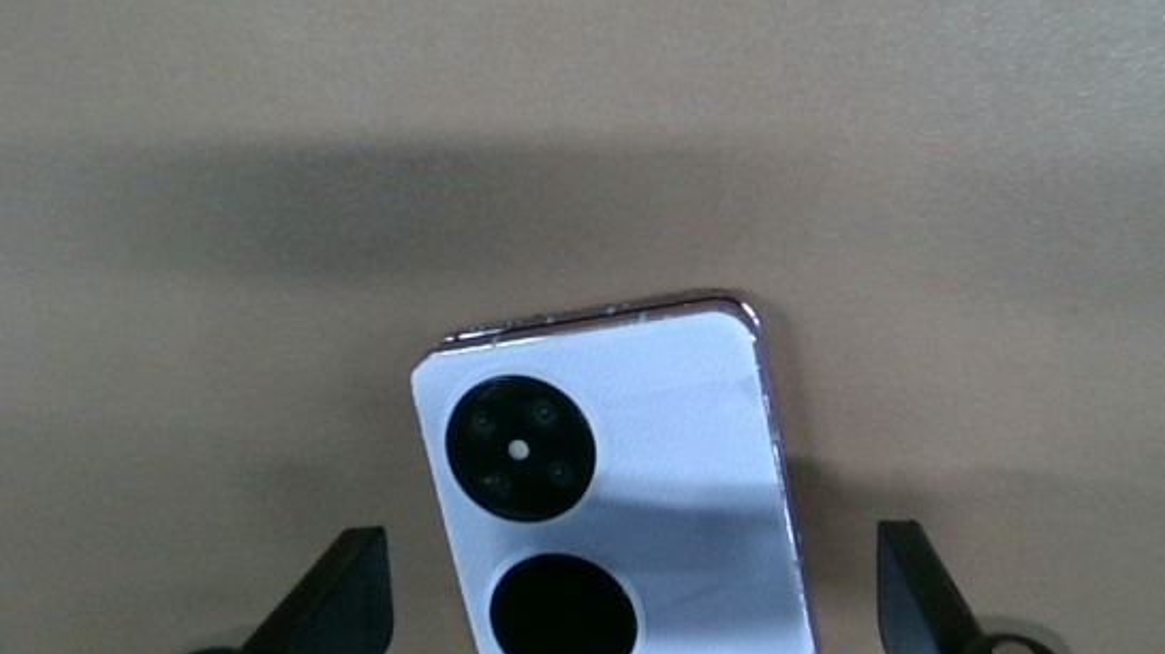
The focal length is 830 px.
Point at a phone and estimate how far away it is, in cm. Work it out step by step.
Position in the image: (606, 458)
Opposite edges: (447, 539), (784, 481)
Size in the image = √((784 − 447)² + (539 − 481)²) = 342 px
Actual size ≈ 7.0 cm
Distance from the camera = focal length × actual size / size in the image = 830 × 7.0 / 342 = 17.0 cm
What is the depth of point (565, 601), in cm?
16.9
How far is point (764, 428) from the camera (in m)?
0.159
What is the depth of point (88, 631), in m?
0.207
